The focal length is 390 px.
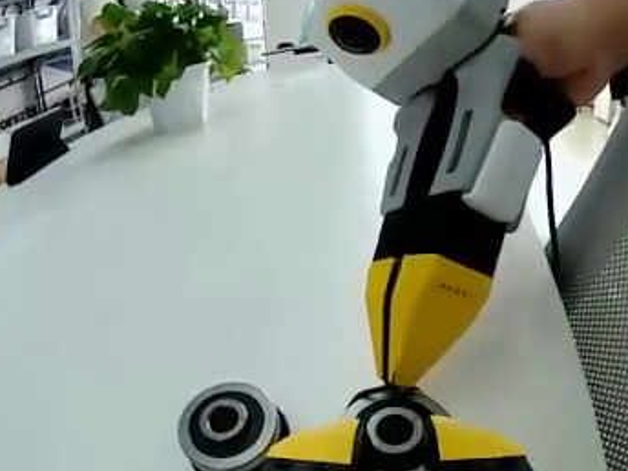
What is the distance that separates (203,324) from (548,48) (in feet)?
0.750

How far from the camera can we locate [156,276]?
266 millimetres

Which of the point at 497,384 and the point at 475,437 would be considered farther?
the point at 497,384

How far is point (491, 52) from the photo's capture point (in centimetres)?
12.3

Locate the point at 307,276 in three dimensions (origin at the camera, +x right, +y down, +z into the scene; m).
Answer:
(-0.004, 0.025, 0.240)

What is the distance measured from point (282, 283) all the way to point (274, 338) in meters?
0.048

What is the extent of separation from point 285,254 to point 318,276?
3.7 cm

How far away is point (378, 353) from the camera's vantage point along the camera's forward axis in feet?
0.449

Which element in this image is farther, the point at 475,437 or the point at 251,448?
the point at 251,448

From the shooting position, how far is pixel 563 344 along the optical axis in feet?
0.497

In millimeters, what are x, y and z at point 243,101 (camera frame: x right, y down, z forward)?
(-197, -346, 963)

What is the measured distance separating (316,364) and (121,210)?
12.84 inches

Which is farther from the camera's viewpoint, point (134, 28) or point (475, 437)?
point (134, 28)

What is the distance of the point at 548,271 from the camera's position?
0.663ft

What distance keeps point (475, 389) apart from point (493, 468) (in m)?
0.079

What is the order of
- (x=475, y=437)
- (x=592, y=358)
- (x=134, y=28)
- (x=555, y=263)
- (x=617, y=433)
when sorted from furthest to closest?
(x=134, y=28)
(x=555, y=263)
(x=592, y=358)
(x=617, y=433)
(x=475, y=437)

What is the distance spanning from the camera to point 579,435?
0.109 m

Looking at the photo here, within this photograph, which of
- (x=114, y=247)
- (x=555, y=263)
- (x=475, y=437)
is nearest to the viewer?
(x=475, y=437)

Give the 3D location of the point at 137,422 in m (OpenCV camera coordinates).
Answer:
(-0.089, 0.086, 0.156)

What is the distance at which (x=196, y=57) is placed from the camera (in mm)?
691

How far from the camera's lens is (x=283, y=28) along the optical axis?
5.162m

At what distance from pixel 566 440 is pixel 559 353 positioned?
1.94 inches

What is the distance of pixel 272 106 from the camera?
0.801 meters
